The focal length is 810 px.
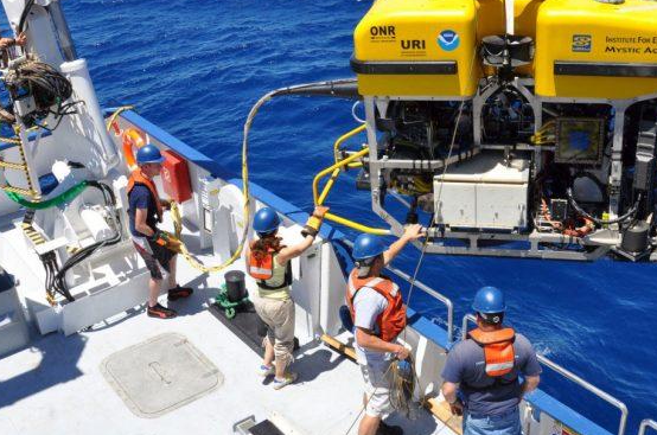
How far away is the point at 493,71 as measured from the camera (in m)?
6.27

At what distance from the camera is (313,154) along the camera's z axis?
17.0m

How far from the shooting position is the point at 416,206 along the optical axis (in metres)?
7.16

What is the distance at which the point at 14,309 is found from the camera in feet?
27.1

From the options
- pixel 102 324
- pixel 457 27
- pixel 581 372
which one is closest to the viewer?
pixel 457 27

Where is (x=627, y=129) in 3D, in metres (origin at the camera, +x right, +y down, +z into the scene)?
(2.39, -0.70, 6.28)

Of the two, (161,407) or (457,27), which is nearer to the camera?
(457,27)

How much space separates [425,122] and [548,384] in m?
5.55

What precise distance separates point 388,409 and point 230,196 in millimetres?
3588

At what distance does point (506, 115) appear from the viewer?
6.65 metres

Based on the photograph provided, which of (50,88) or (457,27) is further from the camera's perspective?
(50,88)

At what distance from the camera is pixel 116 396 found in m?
7.64

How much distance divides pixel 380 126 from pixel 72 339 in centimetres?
403

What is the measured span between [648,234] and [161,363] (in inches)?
184

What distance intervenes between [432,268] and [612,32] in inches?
318

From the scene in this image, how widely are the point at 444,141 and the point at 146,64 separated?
56.0 ft

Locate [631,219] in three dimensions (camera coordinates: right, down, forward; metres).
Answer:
(2.39, 0.02, 6.23)

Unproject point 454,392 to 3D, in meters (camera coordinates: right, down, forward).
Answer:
(0.87, 1.21, 5.52)

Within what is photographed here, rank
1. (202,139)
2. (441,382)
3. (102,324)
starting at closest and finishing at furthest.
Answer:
(441,382) < (102,324) < (202,139)

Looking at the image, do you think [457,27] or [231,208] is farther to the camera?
[231,208]

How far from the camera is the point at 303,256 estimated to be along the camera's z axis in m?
7.85

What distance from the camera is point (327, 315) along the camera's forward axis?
803cm

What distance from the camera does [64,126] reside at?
10391mm
